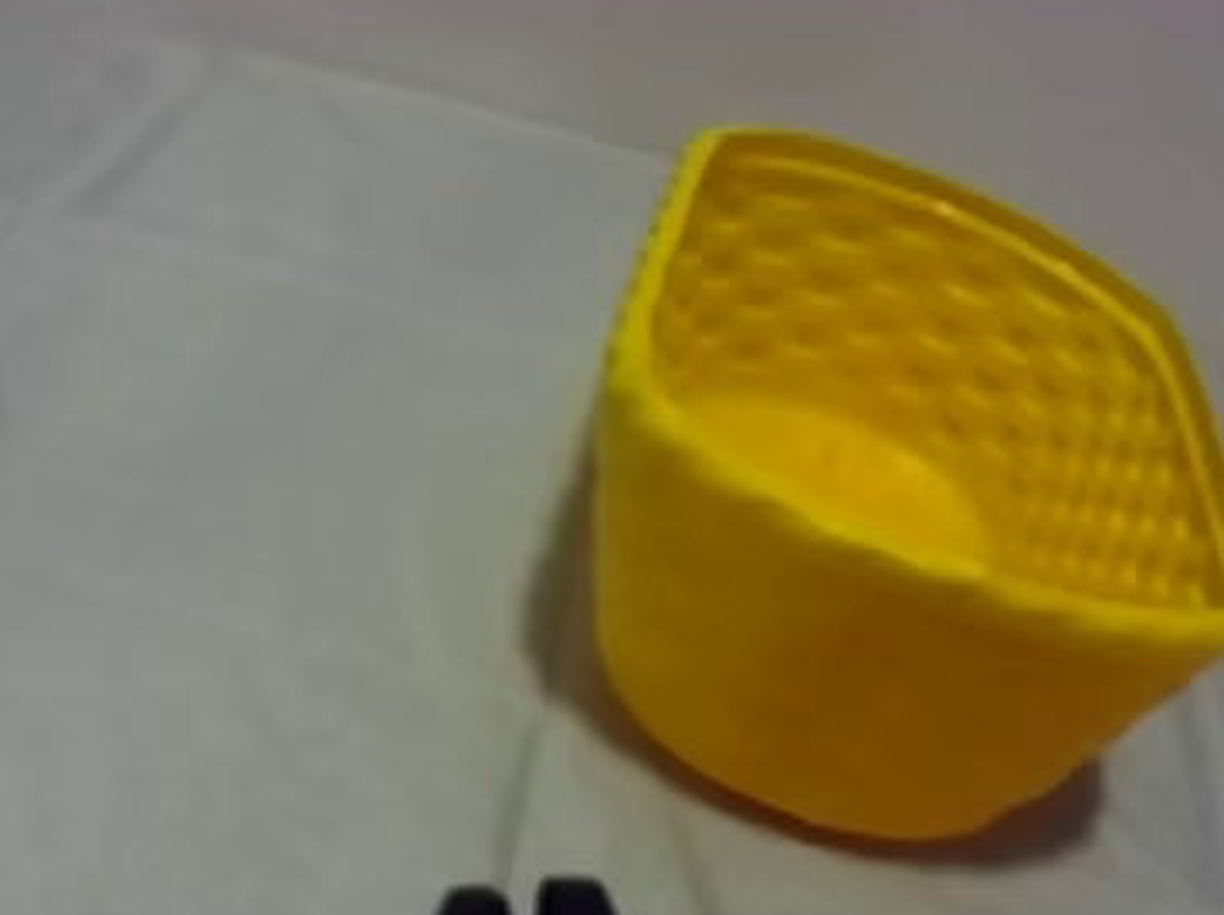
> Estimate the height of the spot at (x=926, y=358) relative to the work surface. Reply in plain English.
Its height is 4.1 centimetres.
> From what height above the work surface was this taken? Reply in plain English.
The camera is at 26.7 centimetres.
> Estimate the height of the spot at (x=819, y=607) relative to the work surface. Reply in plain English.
Its height is 8.5 centimetres.
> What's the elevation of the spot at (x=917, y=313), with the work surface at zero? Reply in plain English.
It's 5.5 centimetres up.
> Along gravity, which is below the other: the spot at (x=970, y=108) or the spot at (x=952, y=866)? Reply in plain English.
The spot at (x=952, y=866) is lower.
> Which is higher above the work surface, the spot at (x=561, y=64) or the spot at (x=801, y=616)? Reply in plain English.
It's the spot at (x=801, y=616).
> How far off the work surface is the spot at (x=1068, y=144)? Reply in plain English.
It's 7.5 centimetres up.
